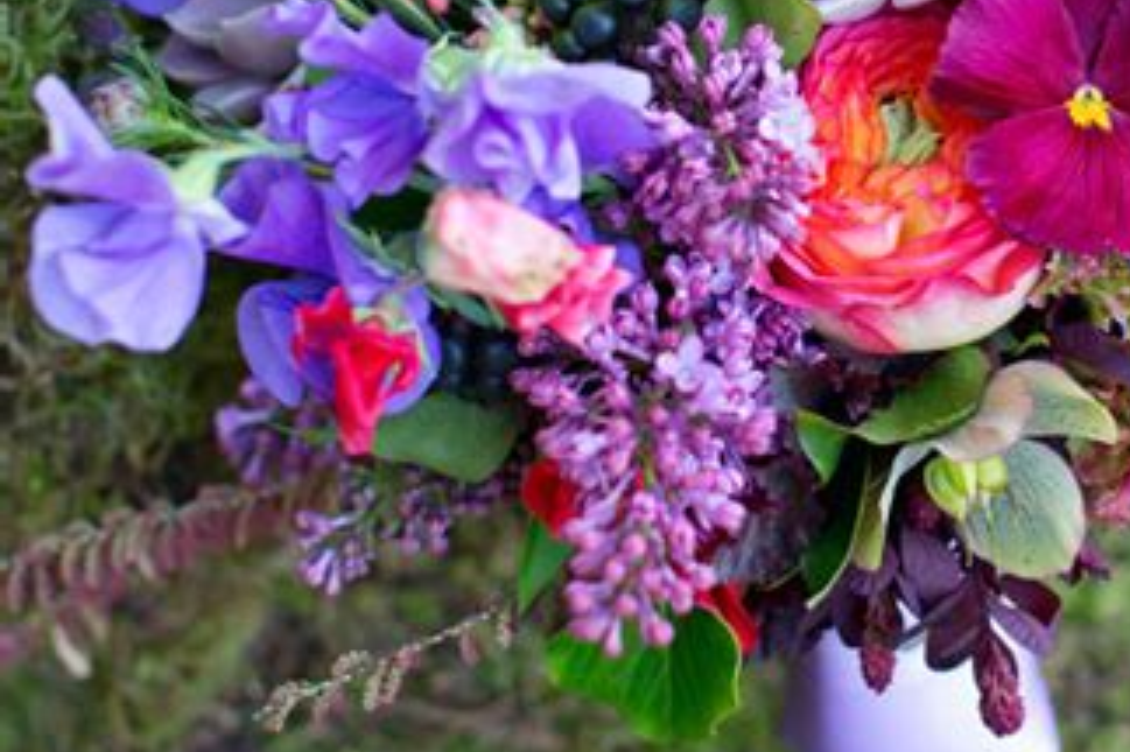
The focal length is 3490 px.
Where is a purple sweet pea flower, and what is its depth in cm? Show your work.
Position in the image: (117, 236)
Edge pixels: (50, 82), (162, 348)
Span in pixels = √((162 − 50)² + (348 − 82)²) = 289 px
Real span ≈ 5.1 cm
Distance from the camera = focal length × real span / span in pixels = 3490 × 5.1 / 289 = 61.6 cm
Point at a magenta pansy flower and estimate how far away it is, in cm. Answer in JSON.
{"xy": [1093, 75], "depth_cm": 63.9}
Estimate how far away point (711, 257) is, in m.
0.63
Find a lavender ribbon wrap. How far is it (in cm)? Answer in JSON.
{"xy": [911, 736], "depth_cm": 77.0}
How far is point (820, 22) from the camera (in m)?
0.65
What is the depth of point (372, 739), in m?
0.87
